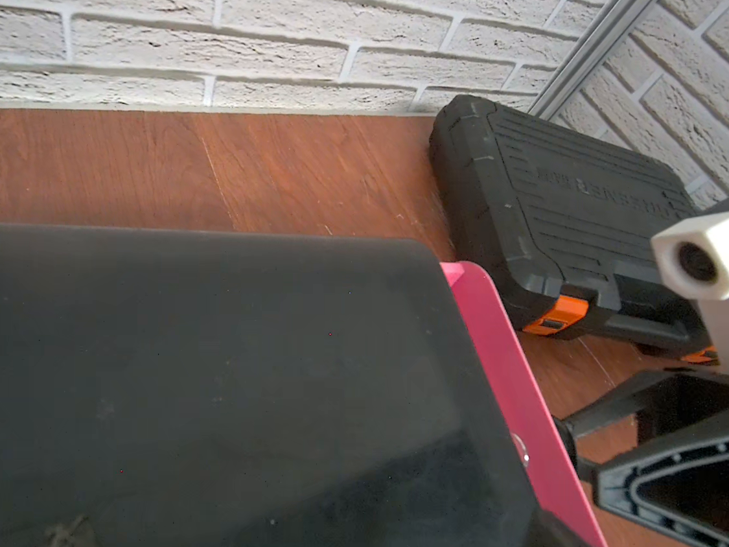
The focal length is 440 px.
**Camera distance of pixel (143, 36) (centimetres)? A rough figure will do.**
40

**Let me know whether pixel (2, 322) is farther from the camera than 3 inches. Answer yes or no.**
yes

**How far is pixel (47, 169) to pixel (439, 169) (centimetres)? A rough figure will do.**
40

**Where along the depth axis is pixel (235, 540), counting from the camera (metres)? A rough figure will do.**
0.10

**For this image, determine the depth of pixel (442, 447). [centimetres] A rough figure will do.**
14

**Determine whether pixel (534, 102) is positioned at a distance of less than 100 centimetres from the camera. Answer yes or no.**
yes

